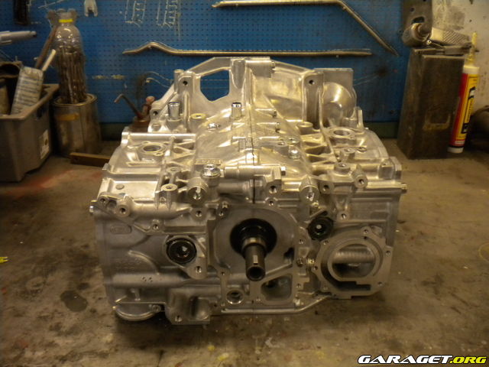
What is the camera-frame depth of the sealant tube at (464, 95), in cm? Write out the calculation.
Edges: (476, 35), (455, 153)
Real size parallel to the image plane ≈ 31.2 cm
Size in pixels = √((476 − 455)² + (153 − 35)²) = 120 px
Focal length ≈ 490 px
Distance = focal length × real size ÷ size in pixels = 490 × 31.2 ÷ 120 = 127.4 cm
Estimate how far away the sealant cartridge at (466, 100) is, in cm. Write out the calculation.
Edges: (476, 35), (454, 153)
Real size parallel to the image plane ≈ 31.2 cm
Size in pixels = √((476 − 454)² + (153 − 35)²) = 120 px
Distance = focal length × real size ÷ size in pixels = 490 × 31.2 ÷ 120 = 127.4 cm
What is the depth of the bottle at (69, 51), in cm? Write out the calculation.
Edges: (62, 10), (76, 104)
Real size parallel to the image plane ≈ 23.4 cm
Size in pixels = √((76 − 62)² + (104 − 10)²) = 95 px
Distance = focal length × real size ÷ size in pixels = 490 × 23.4 ÷ 95 = 120.7 cm
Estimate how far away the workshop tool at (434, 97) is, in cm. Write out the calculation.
Edges: (438, 49), (421, 158)
Real size parallel to the image plane ≈ 28.6 cm
Size in pixels = √((438 − 421)² + (158 − 49)²) = 110 px
Distance = focal length × real size ÷ size in pixels = 490 × 28.6 ÷ 110 = 127.4 cm
